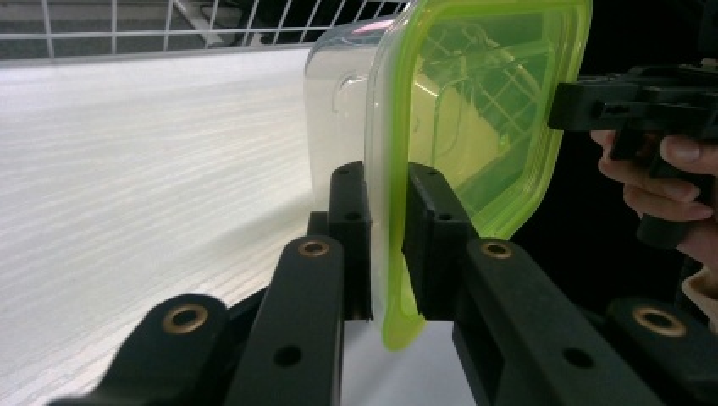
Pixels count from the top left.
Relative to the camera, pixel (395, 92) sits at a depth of 9.5 cm.
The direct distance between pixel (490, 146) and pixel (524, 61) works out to 4.5 cm.
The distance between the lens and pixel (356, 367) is 35.1 cm.
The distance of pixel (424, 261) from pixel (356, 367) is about 30.4 cm.
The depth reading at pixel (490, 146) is 20.2 cm.
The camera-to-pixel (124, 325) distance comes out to 27.2 cm.
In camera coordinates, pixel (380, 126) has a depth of 10.0 cm.
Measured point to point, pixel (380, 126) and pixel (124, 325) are 27.3 cm apart.
